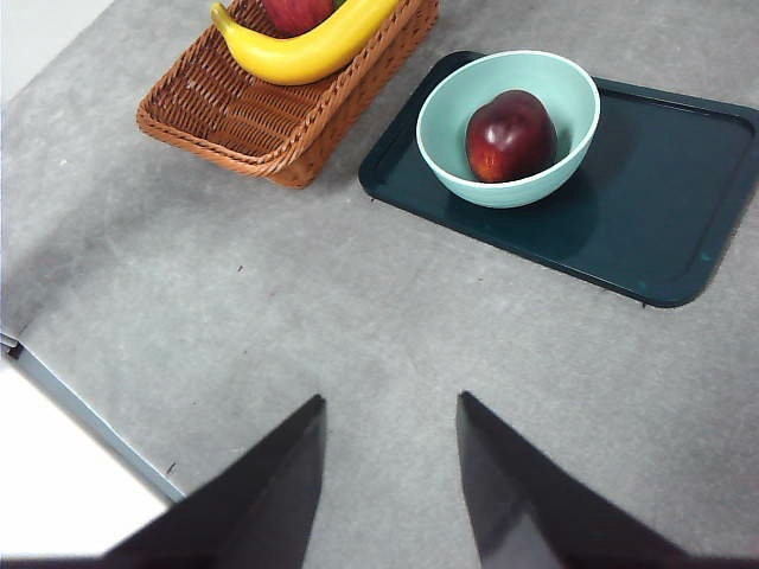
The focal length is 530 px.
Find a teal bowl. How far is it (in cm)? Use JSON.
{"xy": [557, 178], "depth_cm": 33.9}
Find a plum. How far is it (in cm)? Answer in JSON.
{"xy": [510, 133], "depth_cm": 35.0}
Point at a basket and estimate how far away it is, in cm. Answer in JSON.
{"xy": [255, 113], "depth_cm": 52.1}
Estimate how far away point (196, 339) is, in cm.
41.9
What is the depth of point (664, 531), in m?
0.273
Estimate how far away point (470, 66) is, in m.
0.391
